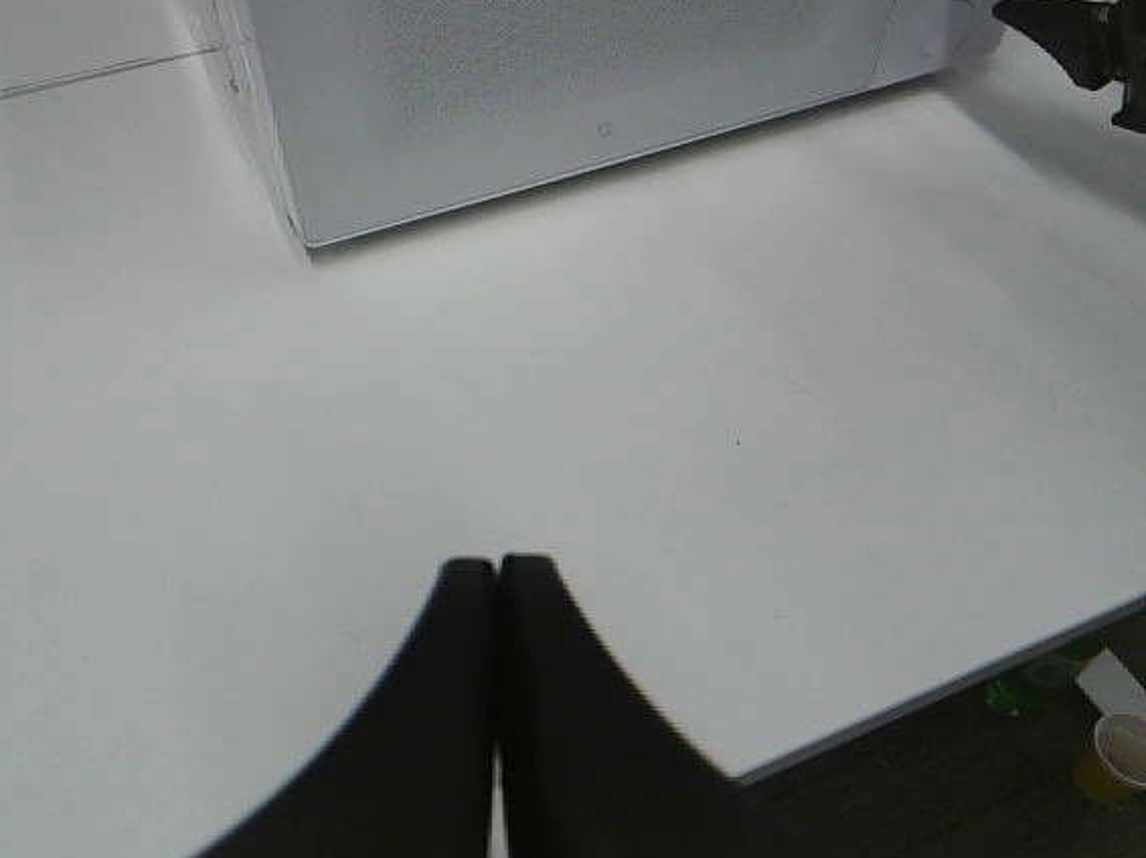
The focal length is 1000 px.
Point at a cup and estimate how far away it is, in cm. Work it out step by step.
Position in the image: (1112, 765)
Endpoints: (1109, 715), (1109, 802)
Size in pixels = 802 - 715 = 87 px
Physical size ≈ 9.8 cm
Distance = focal length · physical size / size in pixels = 1000 · 9.8 / 87 = 112.6 cm
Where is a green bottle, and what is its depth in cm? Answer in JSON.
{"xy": [1035, 695], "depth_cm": 114.8}
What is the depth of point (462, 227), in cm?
55.4
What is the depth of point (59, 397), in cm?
48.3
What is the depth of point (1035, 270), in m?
0.52
